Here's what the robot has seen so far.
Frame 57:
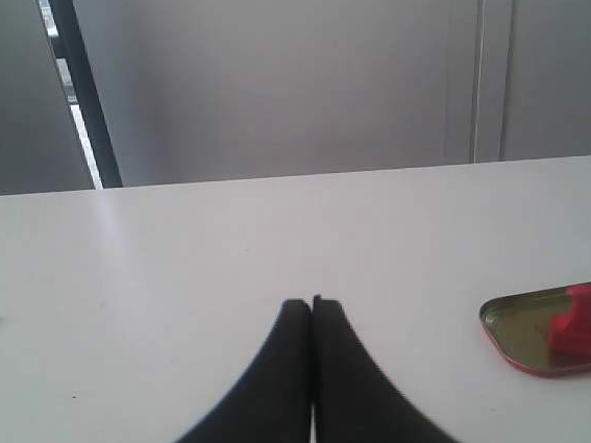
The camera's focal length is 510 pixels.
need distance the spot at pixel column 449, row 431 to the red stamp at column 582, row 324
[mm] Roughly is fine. Estimated: 128 millimetres.
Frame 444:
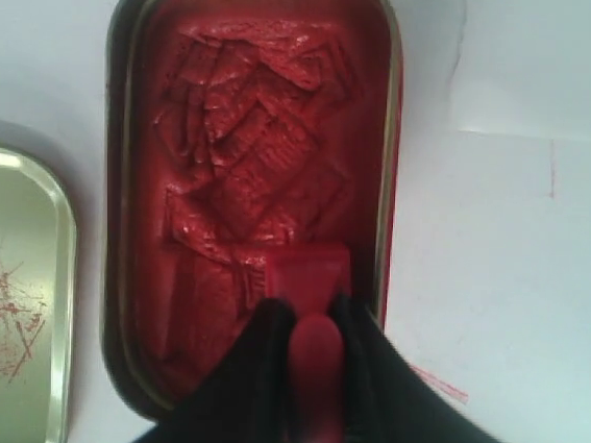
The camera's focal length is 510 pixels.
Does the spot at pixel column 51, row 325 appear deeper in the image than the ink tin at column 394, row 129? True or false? True.
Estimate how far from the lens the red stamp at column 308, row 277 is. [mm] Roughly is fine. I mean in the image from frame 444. The depth is 117 millimetres.
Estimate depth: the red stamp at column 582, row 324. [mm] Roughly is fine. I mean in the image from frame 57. Looks like 368 millimetres.
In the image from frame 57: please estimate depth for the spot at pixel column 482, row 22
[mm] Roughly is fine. Maybe 820 millimetres.
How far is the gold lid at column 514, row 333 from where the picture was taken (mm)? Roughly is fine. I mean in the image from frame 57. Approximately 399 millimetres.
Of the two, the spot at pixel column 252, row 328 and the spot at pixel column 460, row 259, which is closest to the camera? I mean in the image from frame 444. The spot at pixel column 252, row 328 is the nearer one.
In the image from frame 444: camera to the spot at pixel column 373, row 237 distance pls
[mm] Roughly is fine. The camera is 165 millimetres from the spot at pixel column 373, row 237.
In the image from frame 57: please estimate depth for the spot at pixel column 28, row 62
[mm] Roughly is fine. Roughly 852 millimetres from the viewpoint.
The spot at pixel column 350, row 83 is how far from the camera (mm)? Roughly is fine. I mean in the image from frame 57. Its depth is about 869 millimetres.
